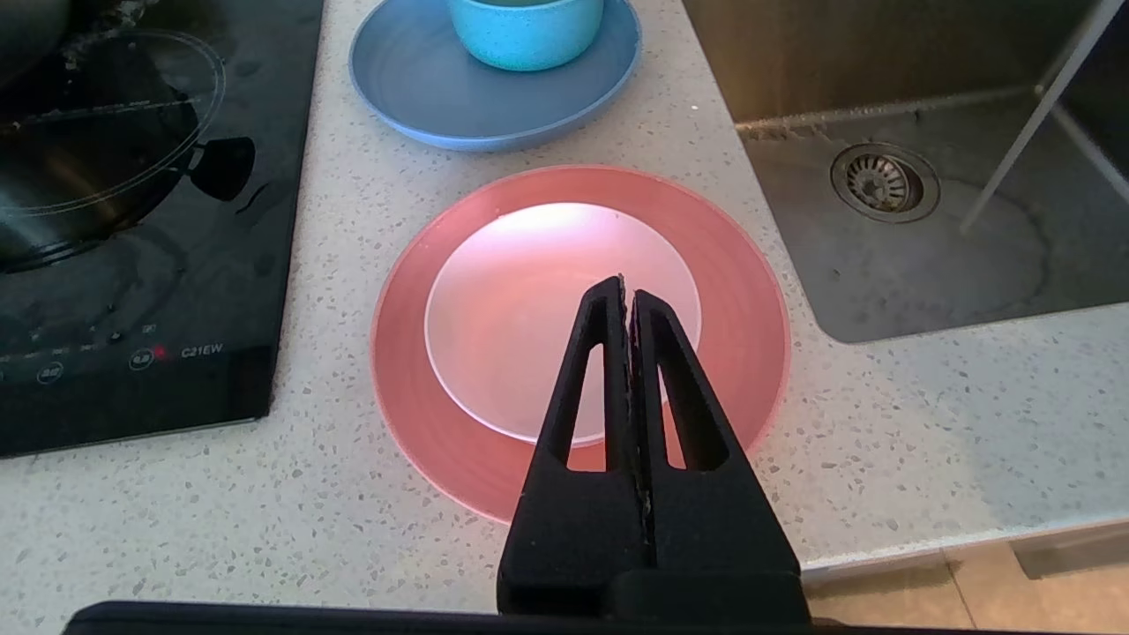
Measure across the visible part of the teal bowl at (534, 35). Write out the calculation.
Real size ≈ 8.9 cm
Endpoints: (458, 35), (595, 35)
Size in the image = 595 − 458 = 137 px
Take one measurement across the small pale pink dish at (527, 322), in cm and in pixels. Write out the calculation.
Real size ≈ 10.9 cm
Endpoints: (436, 377), (666, 240)
Size in the image = √((666 − 436)² + (377 − 240)²) = 268 px
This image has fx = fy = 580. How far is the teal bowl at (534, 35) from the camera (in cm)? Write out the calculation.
Distance from the camera = focal length × real size ÷ size in the image = 580 × 8.9 ÷ 137 = 37.7 cm
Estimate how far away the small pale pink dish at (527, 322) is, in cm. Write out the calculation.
Distance from the camera = focal length × real size ÷ size in the image = 580 × 10.9 ÷ 268 = 23.6 cm
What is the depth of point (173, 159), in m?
0.36
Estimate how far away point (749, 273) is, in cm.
26.9
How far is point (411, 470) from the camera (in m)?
0.26
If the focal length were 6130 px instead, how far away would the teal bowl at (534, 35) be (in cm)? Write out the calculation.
Distance from the camera = focal length × real size ÷ size in the image = 6130 × 8.9 ÷ 137 = 398.2 cm
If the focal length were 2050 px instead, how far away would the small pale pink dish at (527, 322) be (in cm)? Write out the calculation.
Distance from the camera = focal length × real size ÷ size in the image = 2050 × 10.9 ÷ 268 = 83.4 cm
